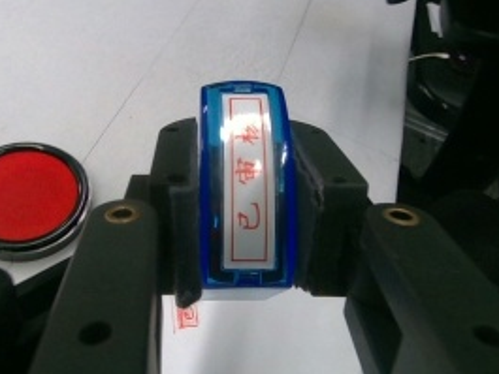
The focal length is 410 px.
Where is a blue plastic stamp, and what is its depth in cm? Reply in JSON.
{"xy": [247, 209], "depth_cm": 9.7}
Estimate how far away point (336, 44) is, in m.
0.370
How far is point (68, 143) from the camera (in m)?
0.253
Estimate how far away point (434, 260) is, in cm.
6.6
